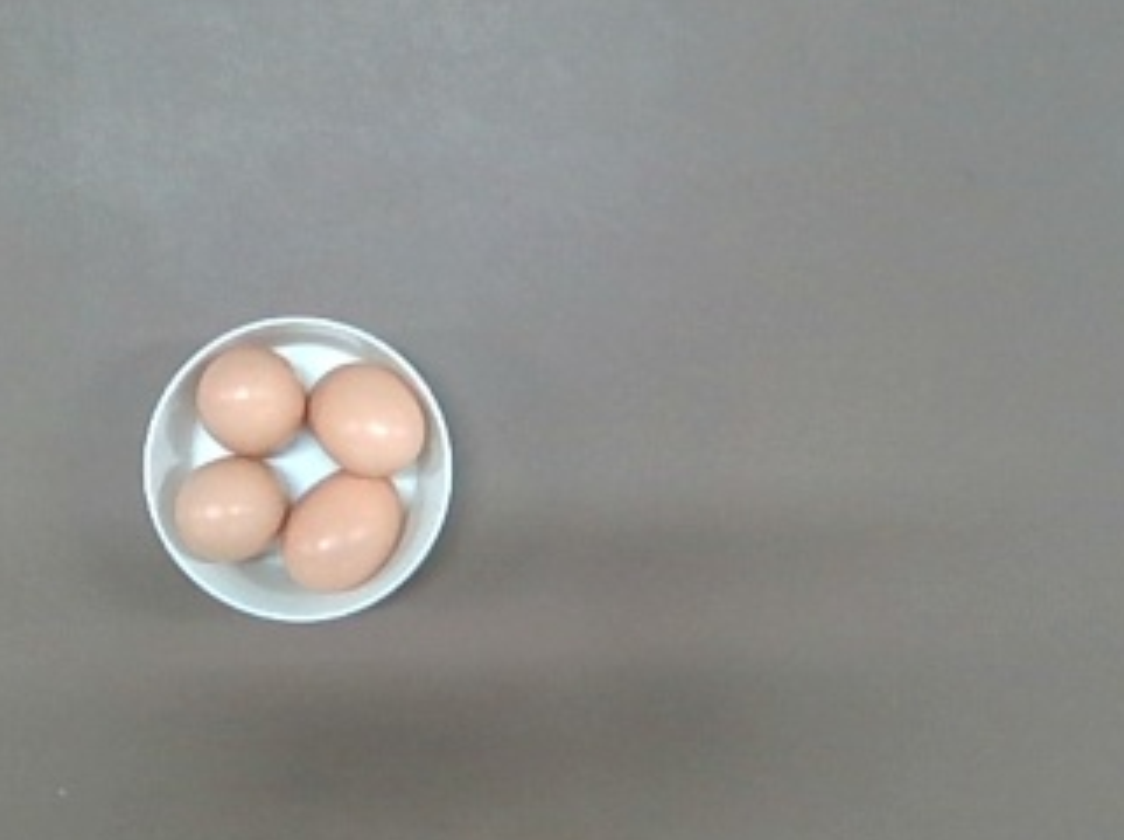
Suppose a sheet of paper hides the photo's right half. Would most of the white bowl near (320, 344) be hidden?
no
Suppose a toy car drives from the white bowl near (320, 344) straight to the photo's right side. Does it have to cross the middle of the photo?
yes
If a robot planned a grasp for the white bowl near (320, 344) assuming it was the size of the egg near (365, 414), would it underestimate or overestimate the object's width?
underestimate
